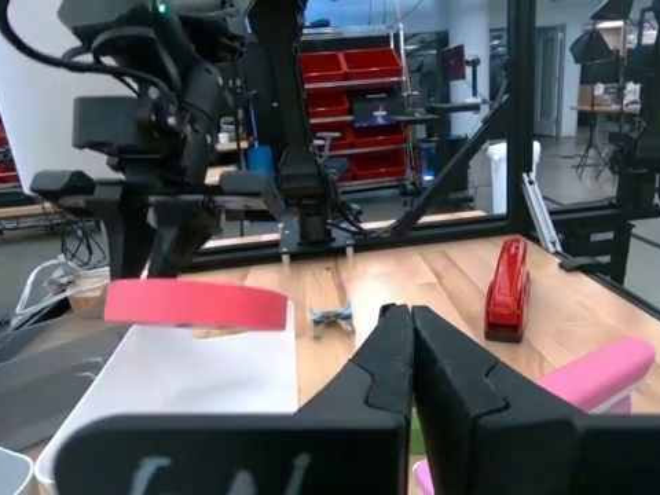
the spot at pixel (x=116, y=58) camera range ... 12.7 inches
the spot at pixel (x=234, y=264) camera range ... 30.1 inches
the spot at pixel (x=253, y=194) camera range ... 12.8 inches
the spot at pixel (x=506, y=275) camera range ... 19.2 inches
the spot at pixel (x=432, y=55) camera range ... 157.0 inches
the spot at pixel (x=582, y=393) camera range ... 10.1 inches
